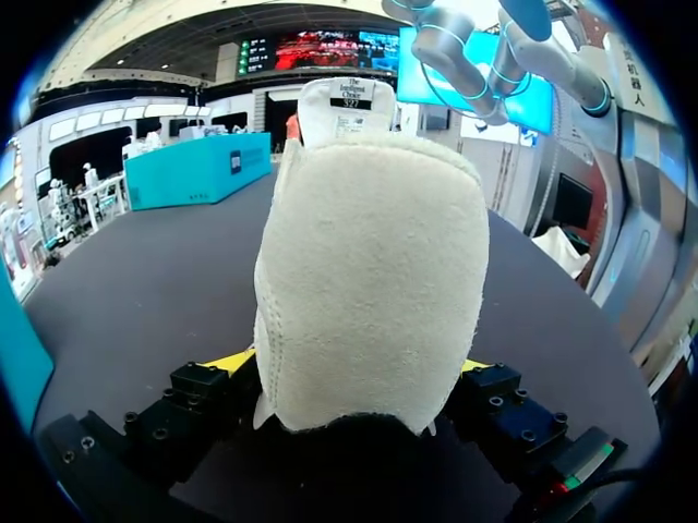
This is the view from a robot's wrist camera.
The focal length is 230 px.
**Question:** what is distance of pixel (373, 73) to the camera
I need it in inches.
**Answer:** 161.0

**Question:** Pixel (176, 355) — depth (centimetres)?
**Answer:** 11.8

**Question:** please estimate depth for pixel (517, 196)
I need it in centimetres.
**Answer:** 156.7

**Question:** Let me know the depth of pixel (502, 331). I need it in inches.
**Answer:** 6.3

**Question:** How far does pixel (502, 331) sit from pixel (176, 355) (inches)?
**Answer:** 10.0

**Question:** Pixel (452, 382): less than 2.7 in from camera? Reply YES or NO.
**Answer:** YES

